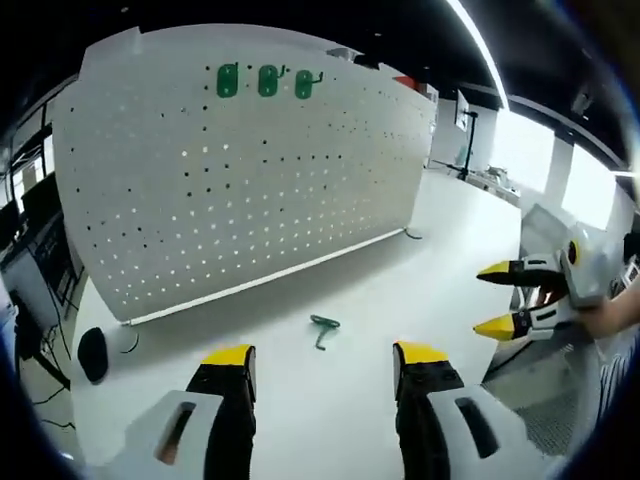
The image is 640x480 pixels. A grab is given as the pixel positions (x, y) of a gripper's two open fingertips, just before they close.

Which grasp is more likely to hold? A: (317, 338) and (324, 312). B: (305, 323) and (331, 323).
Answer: A

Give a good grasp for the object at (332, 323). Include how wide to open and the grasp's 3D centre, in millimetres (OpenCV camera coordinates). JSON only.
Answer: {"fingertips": [[300, 318], [349, 331]], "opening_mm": 73, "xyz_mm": [4, 111, 286]}

